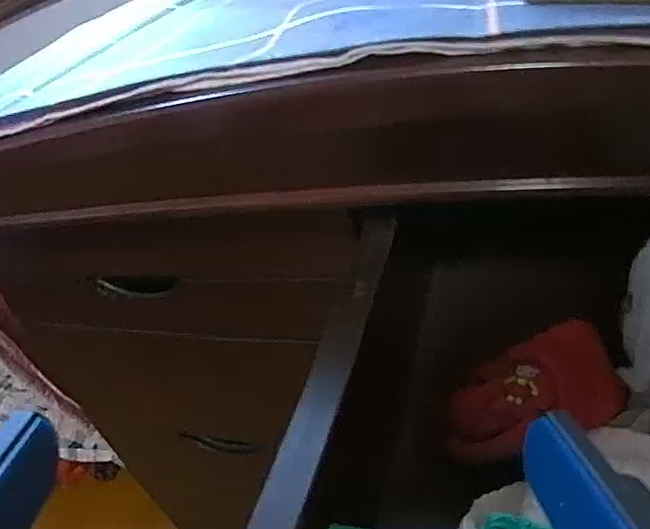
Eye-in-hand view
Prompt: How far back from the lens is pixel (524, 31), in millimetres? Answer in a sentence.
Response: It's about 153 millimetres away.

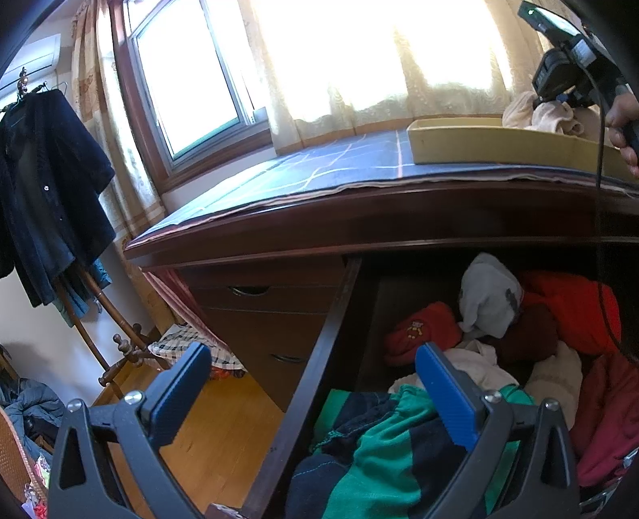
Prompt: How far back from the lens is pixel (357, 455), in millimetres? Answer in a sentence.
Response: It's about 85 millimetres away.

